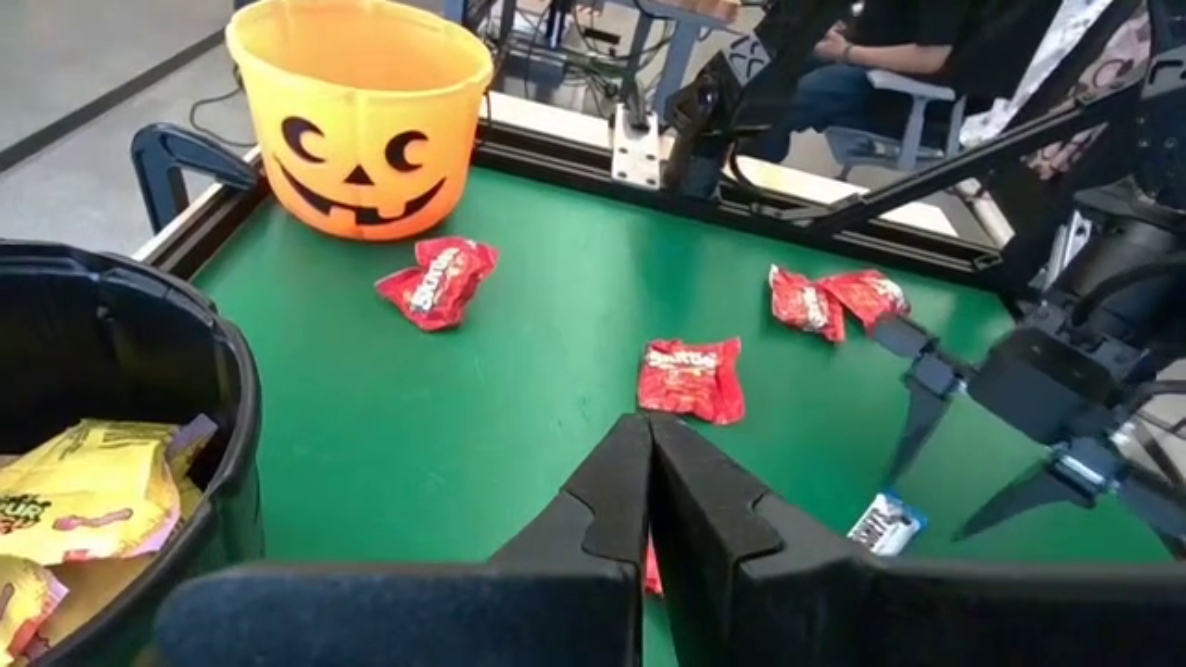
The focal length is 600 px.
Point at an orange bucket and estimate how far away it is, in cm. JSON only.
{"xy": [367, 73], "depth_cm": 50.5}
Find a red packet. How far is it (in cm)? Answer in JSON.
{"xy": [690, 386], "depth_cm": 42.5}
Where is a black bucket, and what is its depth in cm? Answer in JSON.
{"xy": [121, 351], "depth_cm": 25.0}
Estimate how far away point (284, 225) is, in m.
0.465
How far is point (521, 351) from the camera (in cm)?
42.9
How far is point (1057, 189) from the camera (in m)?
0.568
